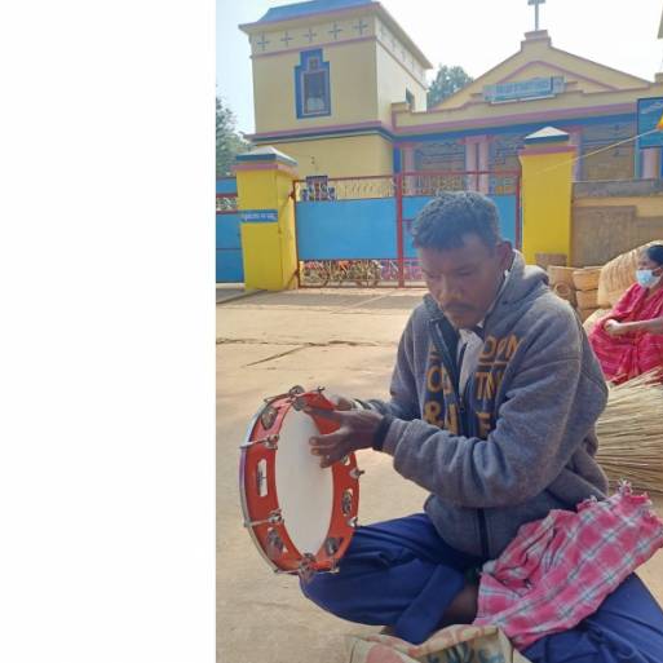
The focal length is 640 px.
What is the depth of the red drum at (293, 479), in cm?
117.5
